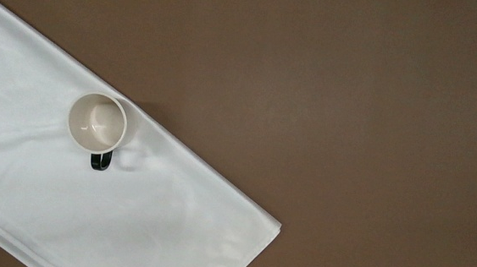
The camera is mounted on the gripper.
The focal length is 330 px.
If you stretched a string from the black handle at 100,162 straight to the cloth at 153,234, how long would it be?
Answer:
About 16.1 centimetres apart.
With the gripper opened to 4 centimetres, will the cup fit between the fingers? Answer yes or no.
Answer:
no
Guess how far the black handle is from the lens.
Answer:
It's roughly 57.5 centimetres from the lens.
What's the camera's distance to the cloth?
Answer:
Depth: 60.6 centimetres.
